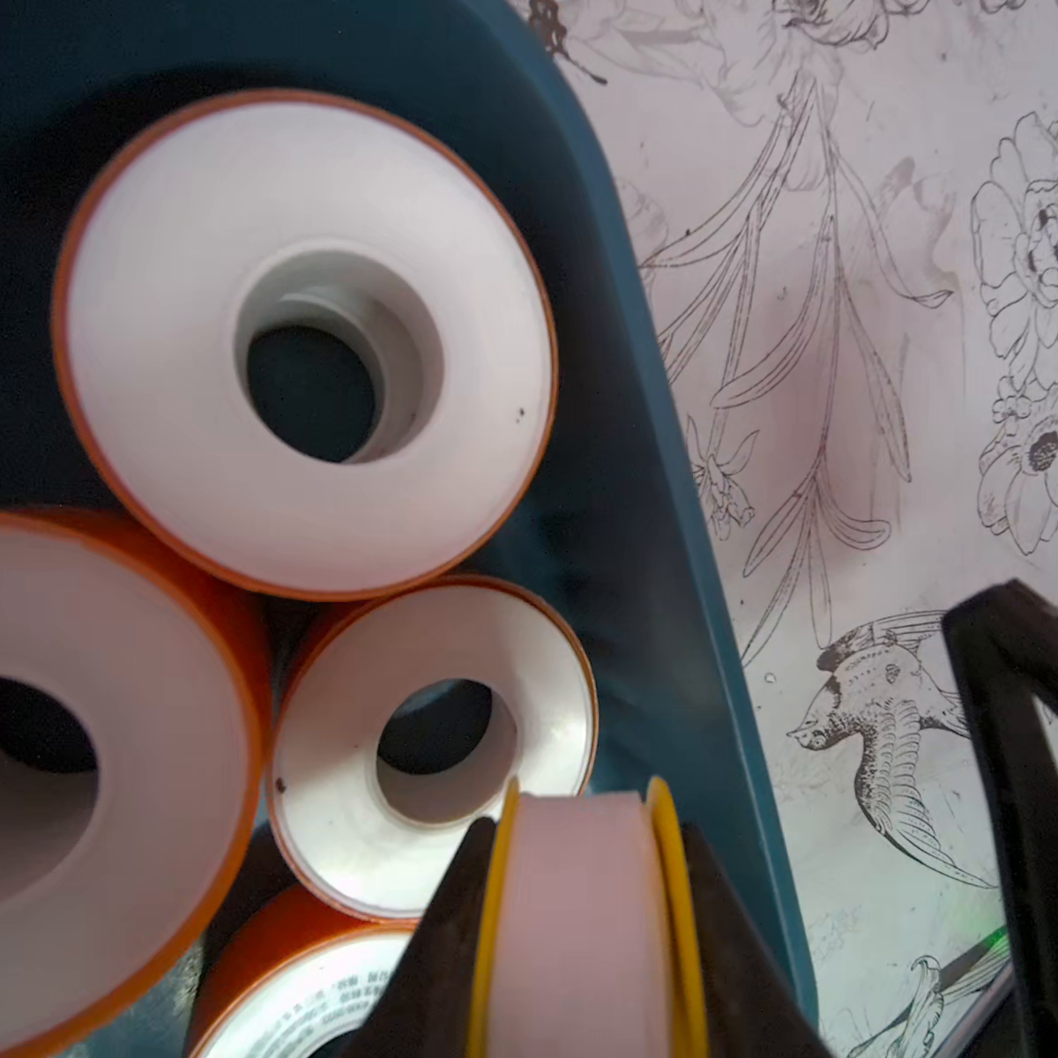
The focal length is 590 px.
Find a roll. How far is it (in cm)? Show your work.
Pixel: (283, 207)
Edge pixels: (135, 514), (474, 175)
Apparent span = √((474 - 135)² + (514 - 175)²) = 479 px
Physical span ≈ 6.8 cm
Distance = focal length · physical span / apparent span = 590 · 6.8 / 479 = 8.4 cm
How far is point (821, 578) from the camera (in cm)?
20.8
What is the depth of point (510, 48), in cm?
8.9
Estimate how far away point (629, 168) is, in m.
0.17
